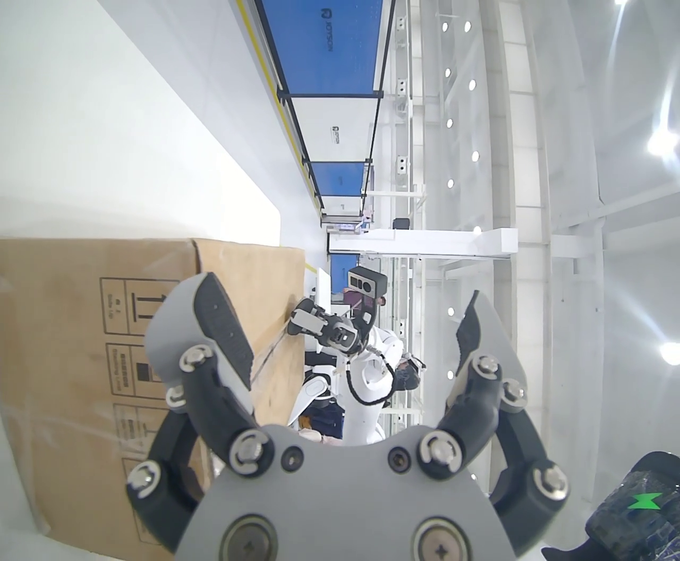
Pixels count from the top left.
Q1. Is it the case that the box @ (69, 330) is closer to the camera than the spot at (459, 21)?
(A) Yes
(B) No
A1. A

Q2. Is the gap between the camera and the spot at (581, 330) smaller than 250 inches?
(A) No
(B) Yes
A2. B

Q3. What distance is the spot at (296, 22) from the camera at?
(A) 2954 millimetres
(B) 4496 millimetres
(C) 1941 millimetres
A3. C

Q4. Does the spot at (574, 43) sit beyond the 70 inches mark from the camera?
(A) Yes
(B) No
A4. A

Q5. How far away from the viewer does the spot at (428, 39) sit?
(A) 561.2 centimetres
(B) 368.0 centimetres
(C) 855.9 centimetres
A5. A

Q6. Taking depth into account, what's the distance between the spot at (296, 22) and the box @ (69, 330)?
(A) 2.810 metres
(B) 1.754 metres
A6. A

